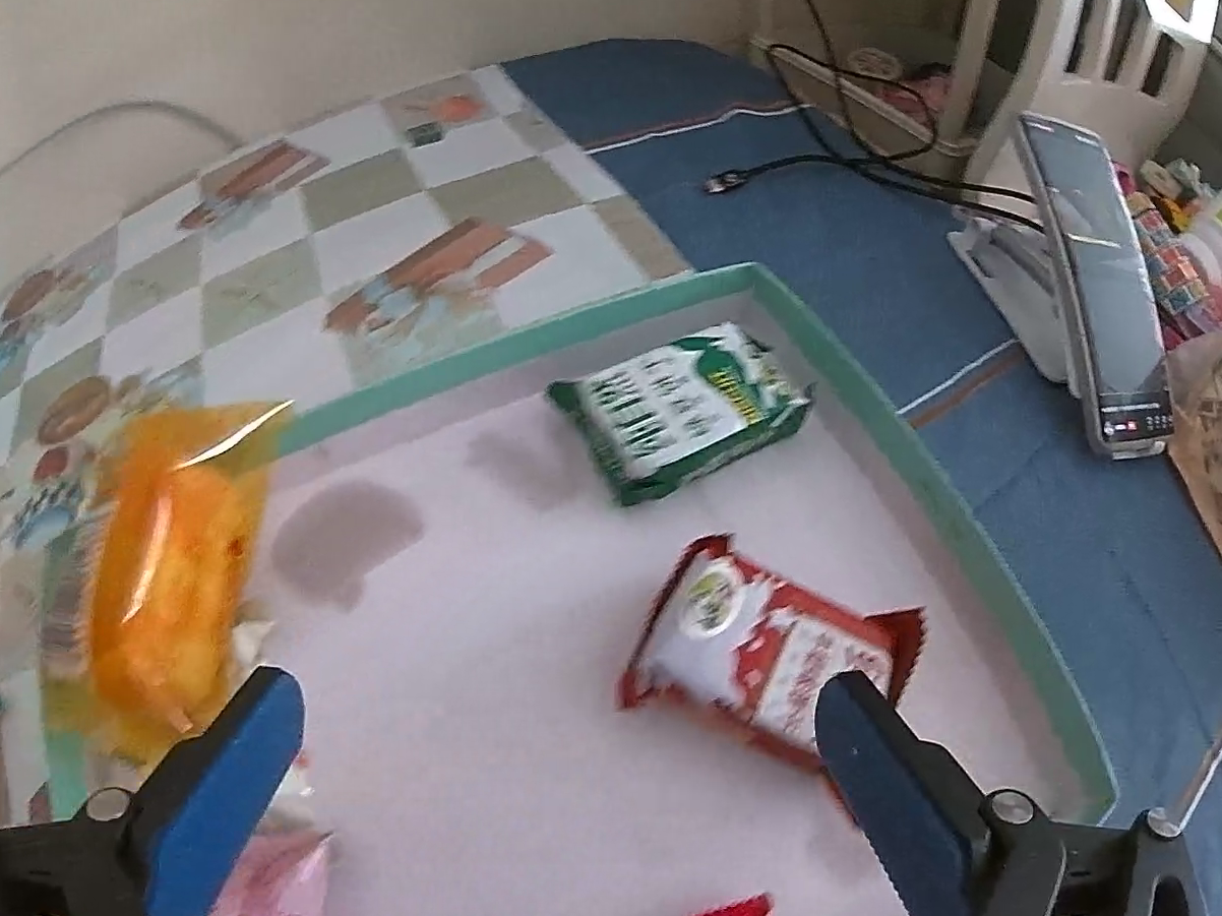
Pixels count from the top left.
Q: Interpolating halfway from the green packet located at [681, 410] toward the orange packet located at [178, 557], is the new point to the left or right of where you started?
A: left
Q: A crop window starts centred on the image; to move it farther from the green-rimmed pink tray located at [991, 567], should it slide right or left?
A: left
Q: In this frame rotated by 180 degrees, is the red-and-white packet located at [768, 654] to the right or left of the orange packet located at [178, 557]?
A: left
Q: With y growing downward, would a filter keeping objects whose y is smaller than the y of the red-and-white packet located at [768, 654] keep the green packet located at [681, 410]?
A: yes
